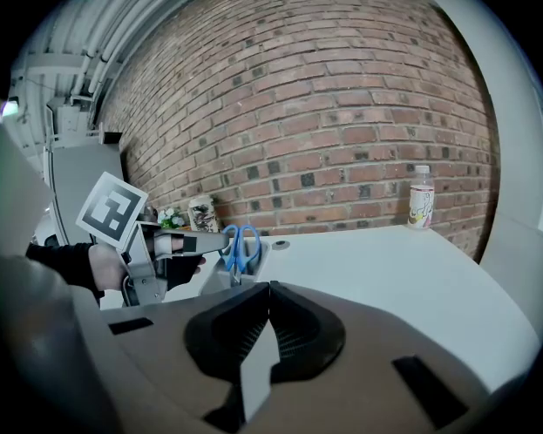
Please tell me the depth of point (x=386, y=240) as seen from the camera. I need it in inches. Roughly is fine.

The depth is 11 inches.

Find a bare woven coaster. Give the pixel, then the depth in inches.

The camera can't see the bare woven coaster from here.

What is the distance between the camera and the grey plastic container (inches)? Roughly is fine.

The grey plastic container sits about 8 inches away.

